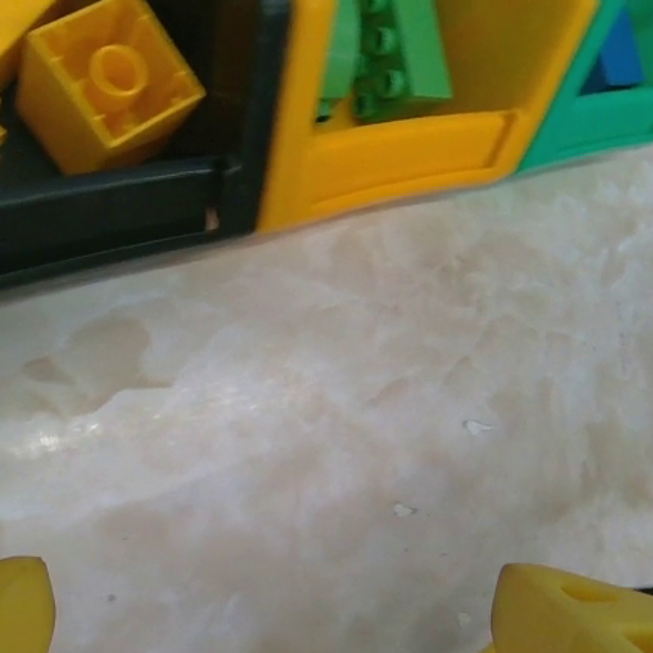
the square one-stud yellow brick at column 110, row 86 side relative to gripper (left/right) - left
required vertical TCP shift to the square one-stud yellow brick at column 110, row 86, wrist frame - 0.07 m up
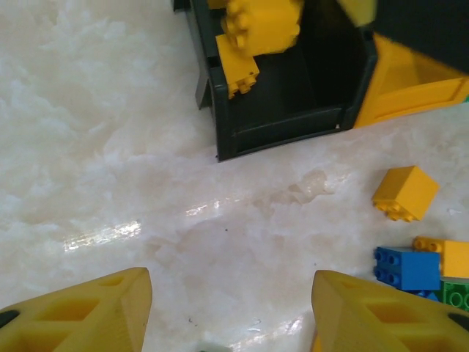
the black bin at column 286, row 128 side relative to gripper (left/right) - right
